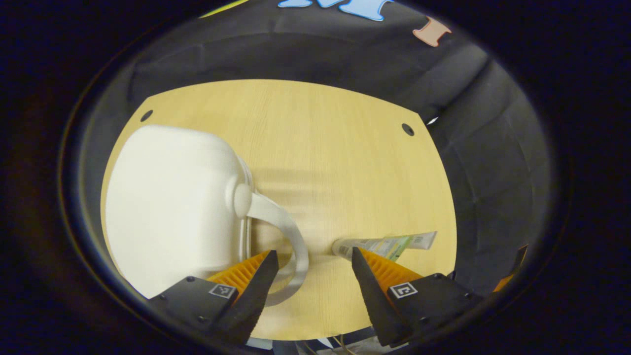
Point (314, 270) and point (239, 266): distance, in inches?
around 7.7 inches

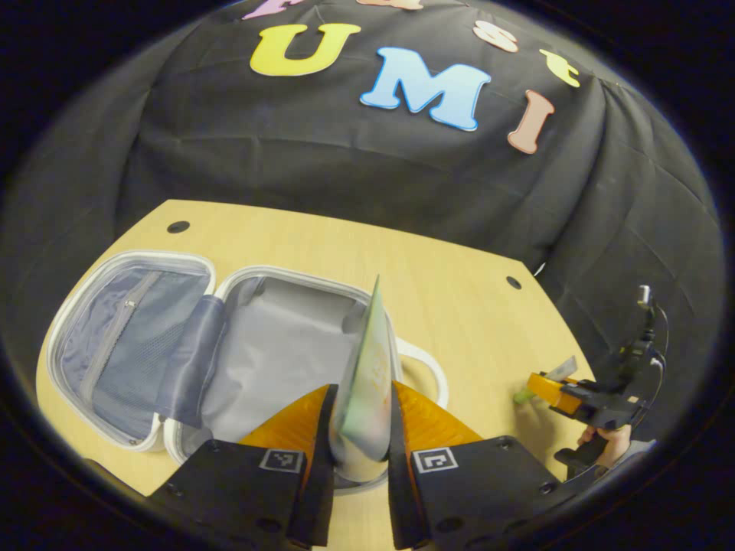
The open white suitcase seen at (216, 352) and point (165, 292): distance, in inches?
around 6.0 inches

